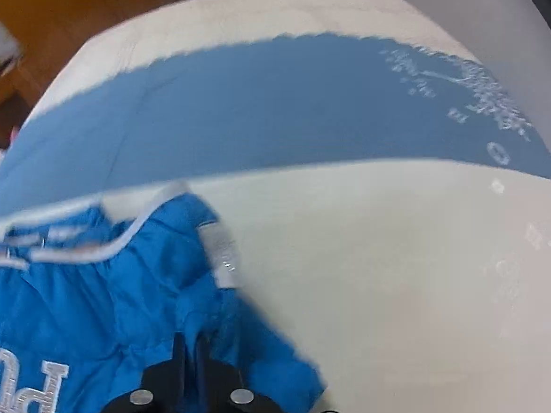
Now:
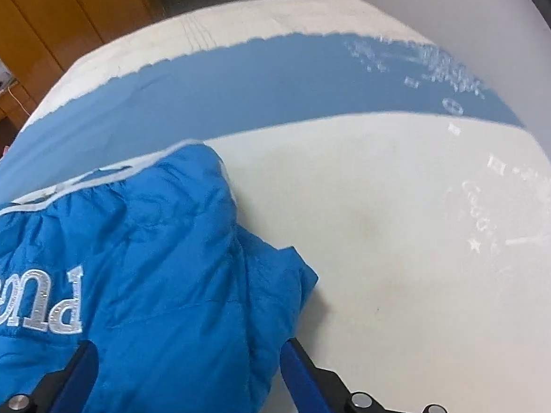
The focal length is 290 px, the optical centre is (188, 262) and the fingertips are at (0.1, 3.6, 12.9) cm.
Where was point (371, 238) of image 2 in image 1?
[394, 330]
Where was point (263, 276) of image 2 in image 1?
[267, 387]
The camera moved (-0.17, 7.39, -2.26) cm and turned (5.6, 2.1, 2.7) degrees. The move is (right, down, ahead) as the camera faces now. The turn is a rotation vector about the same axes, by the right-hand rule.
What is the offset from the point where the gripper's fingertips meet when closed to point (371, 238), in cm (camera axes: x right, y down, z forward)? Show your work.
Match in image 1: (394, 330)
Lens distortion: too large to triangulate
Depth by eye ~ 18.0 cm
Right of the camera ~ 13.3 cm
Down from the camera ~ -1.8 cm
Offset = (right, down, depth) - fingertips = (13.3, -1.8, 18.0) - (0.1, 3.6, 12.9) = (13.2, -5.4, 5.1) cm
Between the fingers? no
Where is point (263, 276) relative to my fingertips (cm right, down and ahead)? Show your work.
Match in image 1: (267, 387)
Lens distortion: too large to triangulate
Depth by eye ~ 15.9 cm
Right of the camera = (x - centre x) * depth / focal length = (263 - 188) * 15.9 / 290 = 4.1 cm
Down from the camera = (y - centre y) * depth / focal length = (276 - 262) * 15.9 / 290 = 0.8 cm
Offset = (right, down, depth) - fingertips = (4.1, 0.8, 15.9) - (0.1, 3.6, 12.9) = (4.0, -2.8, 3.0) cm
Between the fingers? no
